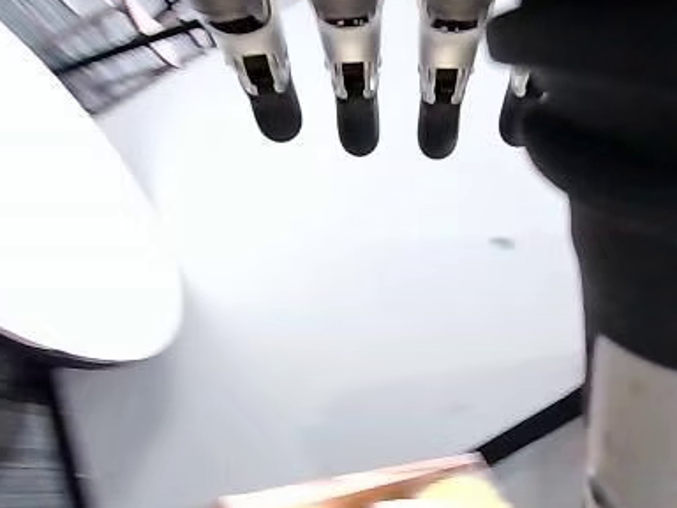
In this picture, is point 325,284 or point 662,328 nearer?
point 662,328

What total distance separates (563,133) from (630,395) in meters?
0.045

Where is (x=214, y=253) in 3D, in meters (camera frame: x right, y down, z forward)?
(-0.240, 0.000, 1.104)

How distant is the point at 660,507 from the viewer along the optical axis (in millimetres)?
87

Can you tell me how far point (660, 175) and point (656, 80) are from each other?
0.039ft

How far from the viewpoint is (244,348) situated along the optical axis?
100.1 cm

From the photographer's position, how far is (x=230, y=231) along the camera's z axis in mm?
1114

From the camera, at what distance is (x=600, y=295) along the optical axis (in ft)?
0.248

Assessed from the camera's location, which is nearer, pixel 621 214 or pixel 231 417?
pixel 621 214

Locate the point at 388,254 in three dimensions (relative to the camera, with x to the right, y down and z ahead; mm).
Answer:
(95, 2, 992)

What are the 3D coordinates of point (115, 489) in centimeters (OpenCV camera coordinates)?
(-37.8, 40.7, 97.2)

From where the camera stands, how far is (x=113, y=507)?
0.962m

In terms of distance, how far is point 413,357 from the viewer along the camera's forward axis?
0.901 meters

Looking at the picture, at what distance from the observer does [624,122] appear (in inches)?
2.28

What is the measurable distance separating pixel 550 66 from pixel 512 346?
868mm

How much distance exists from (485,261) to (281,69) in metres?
0.831

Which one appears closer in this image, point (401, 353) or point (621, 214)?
point (621, 214)

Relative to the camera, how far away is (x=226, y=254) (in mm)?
1094

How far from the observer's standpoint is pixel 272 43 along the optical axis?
0.143 m

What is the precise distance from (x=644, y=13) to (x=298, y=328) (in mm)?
954

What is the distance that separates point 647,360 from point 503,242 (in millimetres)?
902
